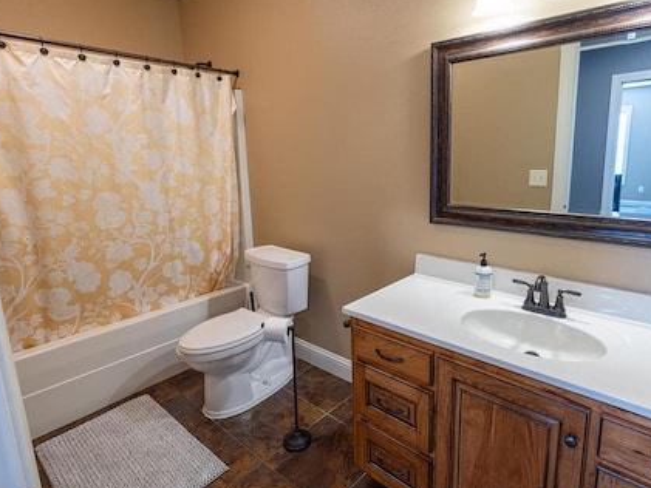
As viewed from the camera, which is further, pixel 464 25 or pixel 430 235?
pixel 430 235

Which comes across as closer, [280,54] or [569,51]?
[569,51]

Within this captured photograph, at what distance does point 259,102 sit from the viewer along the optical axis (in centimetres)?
256

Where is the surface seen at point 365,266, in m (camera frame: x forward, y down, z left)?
(2.14, 0.12, -0.24)

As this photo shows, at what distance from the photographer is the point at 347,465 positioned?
1.80m

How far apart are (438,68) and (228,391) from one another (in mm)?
1920

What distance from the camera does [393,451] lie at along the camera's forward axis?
148cm

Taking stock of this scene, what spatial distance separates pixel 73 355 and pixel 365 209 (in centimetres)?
174

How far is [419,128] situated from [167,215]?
1721 millimetres

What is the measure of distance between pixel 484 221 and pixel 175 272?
2005 mm

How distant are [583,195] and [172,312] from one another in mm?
2378

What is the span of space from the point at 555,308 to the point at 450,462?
0.64 metres

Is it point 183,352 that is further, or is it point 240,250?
point 240,250

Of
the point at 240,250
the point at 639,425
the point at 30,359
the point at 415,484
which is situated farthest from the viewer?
the point at 240,250

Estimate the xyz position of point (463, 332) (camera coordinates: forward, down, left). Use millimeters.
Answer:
(1261, 293, -464)

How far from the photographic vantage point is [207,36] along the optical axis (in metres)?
2.85

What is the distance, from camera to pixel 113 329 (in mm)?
2418

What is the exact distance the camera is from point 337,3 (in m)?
1.93

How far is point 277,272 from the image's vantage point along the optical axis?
230 cm

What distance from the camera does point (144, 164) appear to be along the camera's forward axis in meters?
2.50

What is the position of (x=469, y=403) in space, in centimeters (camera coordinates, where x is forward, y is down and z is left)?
(120, 50, -46)

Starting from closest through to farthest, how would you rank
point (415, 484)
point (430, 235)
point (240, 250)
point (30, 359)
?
1. point (415, 484)
2. point (430, 235)
3. point (30, 359)
4. point (240, 250)

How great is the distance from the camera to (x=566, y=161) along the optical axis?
4.35ft
